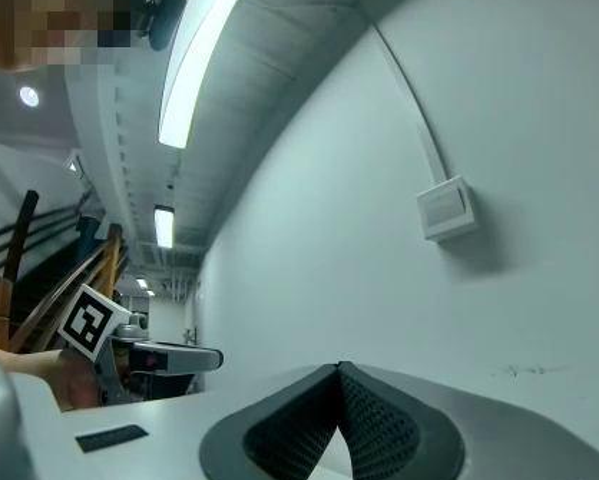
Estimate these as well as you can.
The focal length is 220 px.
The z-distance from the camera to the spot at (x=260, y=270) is 107.7 cm.
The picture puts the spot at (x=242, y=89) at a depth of 132.0 cm.
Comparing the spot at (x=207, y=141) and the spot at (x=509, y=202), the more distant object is the spot at (x=207, y=141).
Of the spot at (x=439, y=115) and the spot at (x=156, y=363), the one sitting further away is the spot at (x=439, y=115).
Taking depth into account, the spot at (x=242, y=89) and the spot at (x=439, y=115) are 138.8 cm apart.
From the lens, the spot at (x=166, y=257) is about 368.7 cm away.
